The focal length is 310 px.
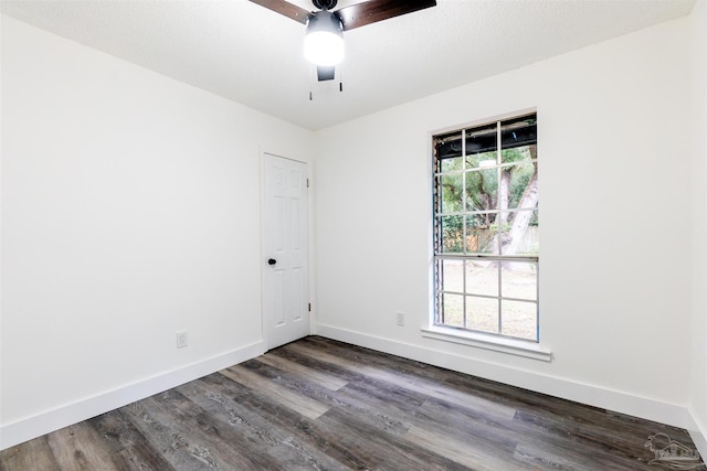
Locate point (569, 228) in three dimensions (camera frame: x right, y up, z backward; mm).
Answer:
(1568, 48, -2273)

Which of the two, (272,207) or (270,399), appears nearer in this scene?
(270,399)

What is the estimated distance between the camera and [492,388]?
2443mm

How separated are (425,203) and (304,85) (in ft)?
4.93

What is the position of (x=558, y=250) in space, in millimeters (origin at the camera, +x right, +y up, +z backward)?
(1520, -115, -2322)

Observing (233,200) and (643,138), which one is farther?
(233,200)

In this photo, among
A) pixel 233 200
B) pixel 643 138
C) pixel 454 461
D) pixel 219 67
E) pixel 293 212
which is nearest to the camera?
pixel 454 461

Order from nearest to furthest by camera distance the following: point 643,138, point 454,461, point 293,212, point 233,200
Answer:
point 454,461
point 643,138
point 233,200
point 293,212

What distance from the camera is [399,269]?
3.13 meters

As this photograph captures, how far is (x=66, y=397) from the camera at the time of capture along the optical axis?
6.64ft

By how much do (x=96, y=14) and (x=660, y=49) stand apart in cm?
343

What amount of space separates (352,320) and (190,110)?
8.49 feet

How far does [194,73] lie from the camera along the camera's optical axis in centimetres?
249

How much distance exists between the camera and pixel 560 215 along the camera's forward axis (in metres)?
2.31

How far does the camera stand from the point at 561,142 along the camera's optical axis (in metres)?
2.30

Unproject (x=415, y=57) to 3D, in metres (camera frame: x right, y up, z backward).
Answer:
(0.46, 1.30, -2.29)

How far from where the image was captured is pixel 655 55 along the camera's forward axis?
77.6 inches

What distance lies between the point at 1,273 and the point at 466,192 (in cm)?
329

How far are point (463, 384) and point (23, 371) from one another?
296 centimetres

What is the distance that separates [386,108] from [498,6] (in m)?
1.48

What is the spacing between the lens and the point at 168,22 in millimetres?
1905

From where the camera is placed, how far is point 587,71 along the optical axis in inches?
86.0

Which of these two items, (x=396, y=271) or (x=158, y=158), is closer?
(x=158, y=158)
